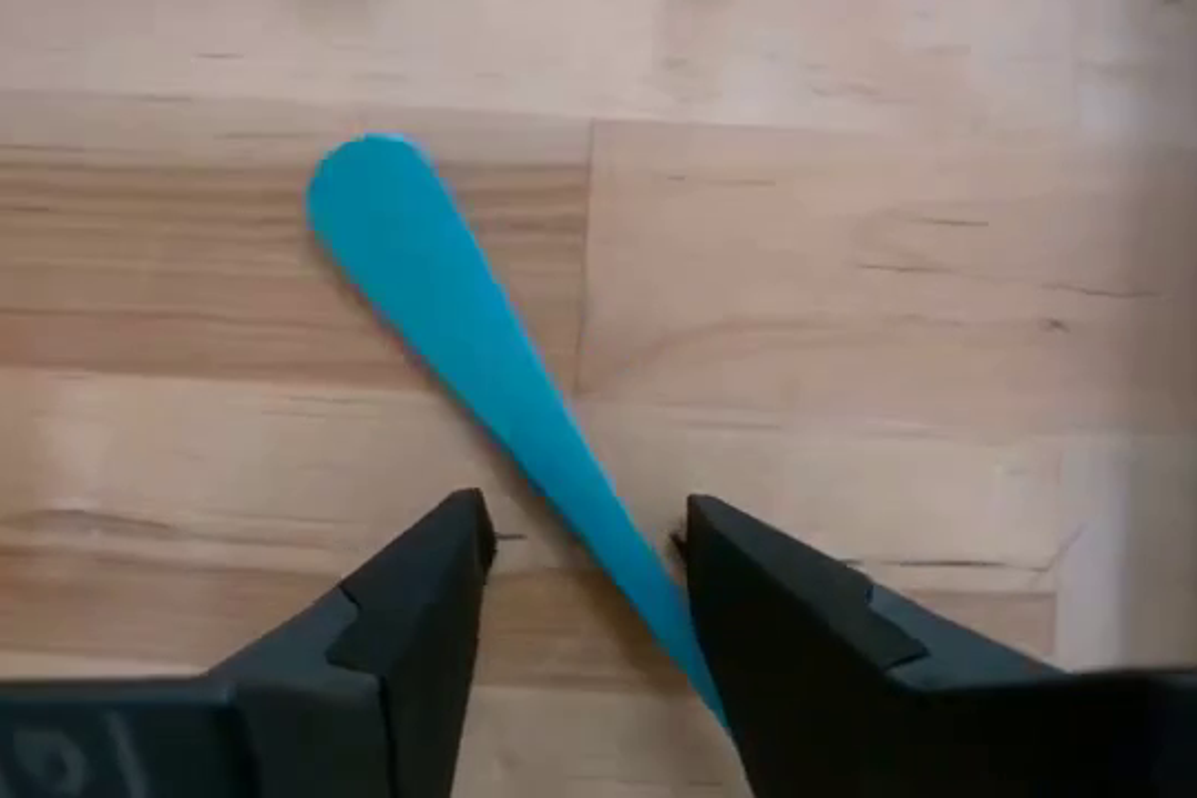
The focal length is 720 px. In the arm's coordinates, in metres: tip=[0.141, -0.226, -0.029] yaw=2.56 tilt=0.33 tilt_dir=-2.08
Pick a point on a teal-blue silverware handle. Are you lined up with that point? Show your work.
Teal-blue silverware handle: pixel (444, 289)
Going straight down, the gripper lands at: (593, 520)
Error right in the picture ~ -0.023 m
Error up in the picture ~ 0.034 m
Picture right, in the arm's axes = (cos(yaw), sin(yaw)) = (cos(2.56), sin(2.56)) = (-0.836, 0.549)
Picture up, in the arm's axes = (-sin(yaw), cos(yaw)) = (-0.549, -0.836)
Move = error right * picture right + error up * picture up = -0.023 * (-0.836, 0.549) + 0.034 * (-0.549, -0.836) = (0.001, -0.041) m
Goal = tip + move = (0.141, -0.226) + (0.001, -0.041) = (0.142, -0.267) m
Distance to move = sqrt(0.001**2 + (-0.041)**2) = 0.041 m
Lined up (within 0.02 m)? 0.041 >= 0.02, so no
